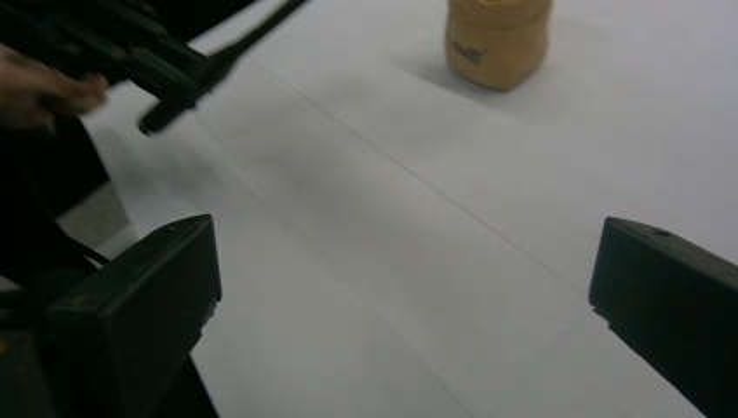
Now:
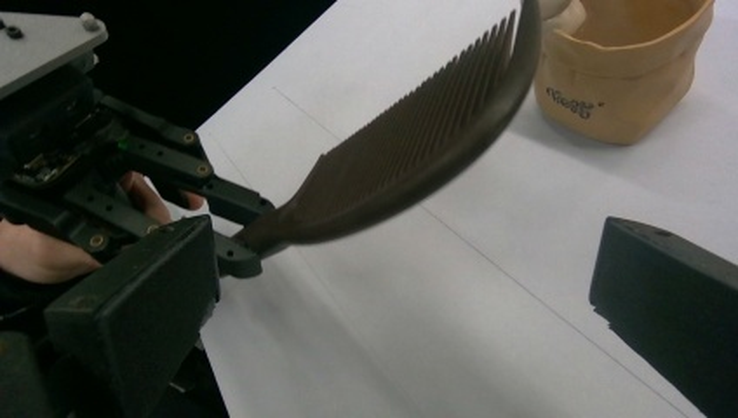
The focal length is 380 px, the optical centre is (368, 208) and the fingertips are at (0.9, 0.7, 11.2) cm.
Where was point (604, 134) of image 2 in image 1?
[488, 79]
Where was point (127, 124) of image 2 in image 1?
out of view
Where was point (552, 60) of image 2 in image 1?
[455, 16]
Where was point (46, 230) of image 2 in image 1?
[20, 48]
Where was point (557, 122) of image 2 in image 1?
[459, 74]
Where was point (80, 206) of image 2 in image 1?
[57, 23]
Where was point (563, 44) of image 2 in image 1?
[462, 0]
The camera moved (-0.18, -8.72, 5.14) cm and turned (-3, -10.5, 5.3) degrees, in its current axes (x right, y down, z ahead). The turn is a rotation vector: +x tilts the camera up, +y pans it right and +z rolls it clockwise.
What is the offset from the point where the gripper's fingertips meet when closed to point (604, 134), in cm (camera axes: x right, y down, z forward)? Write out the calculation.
In image 1: (488, 79)
Lens distortion: small
Corrected for the turn = (488, 79) rotated by (3, 10.5, -5.3) degrees = (559, 30)
Disparity in y = 30 - 134 = -104 px
Pixels from centre = 30 - 208 = -178 px
Depth = (focal length * move down - pixels from centre * move ahead) / disparity = (380 * (-8.72) - (-178) * 5.14) / (-104) = (-3313.6 - (-914.92)) / (-104) = -2398.68 / (-104) = 23.1 cm
Right of the camera: about 14.5 cm
Down from the camera: about -4.5 cm
From the fingertips = (right, down, depth) - fingertips = (14.5, -4.5, 23.1) - (0.9, 0.7, 11.2) = (13.6, -5.2, 11.9) cm
Between the fingers? no
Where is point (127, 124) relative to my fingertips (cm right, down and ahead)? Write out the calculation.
In image 1: out of view, so can't triangulate
Depth by eye: about 19.3 cm
Right of the camera = (x - centre x) * depth / focal length = (127 - 368) * 19.3 / 380 = -12.2 cm
Down from the camera = (y - centre y) * depth / focal length = (124 - 208) * 19.3 / 380 = -4.3 cm
From the fingertips = (right, down, depth) - fingertips = (-12.2, -4.3, 19.3) - (0.9, 0.7, 11.2) = (-13.1, -5.0, 8.1) cm
Between the fingers? no
